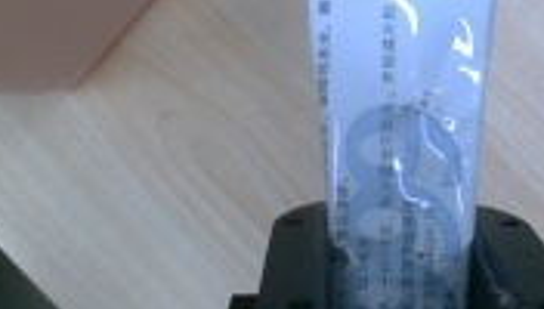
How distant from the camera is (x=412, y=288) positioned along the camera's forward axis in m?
0.088

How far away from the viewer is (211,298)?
21.6 centimetres

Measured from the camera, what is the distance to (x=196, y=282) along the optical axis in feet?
0.711

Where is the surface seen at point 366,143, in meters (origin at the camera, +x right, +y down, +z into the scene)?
(0.012, -0.001, 0.086)

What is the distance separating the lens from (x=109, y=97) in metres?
0.221

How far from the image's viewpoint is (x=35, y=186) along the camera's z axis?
0.746ft

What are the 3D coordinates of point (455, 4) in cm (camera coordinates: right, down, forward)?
(2.2, -1.8, 8.1)

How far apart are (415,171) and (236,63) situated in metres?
0.132

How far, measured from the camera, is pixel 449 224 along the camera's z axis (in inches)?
3.40

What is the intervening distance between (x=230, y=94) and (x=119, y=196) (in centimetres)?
4.9

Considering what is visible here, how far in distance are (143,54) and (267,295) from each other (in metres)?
0.151

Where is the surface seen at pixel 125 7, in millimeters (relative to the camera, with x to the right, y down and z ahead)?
(-42, -42, 203)

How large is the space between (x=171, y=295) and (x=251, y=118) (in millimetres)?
63

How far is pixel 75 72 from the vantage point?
0.692ft

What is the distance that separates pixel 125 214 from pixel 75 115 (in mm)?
35

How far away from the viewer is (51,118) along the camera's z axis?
22.5 cm

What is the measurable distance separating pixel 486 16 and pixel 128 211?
16.1cm

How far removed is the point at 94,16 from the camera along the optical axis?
0.632 feet

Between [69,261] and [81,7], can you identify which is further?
[69,261]

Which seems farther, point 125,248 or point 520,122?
point 125,248
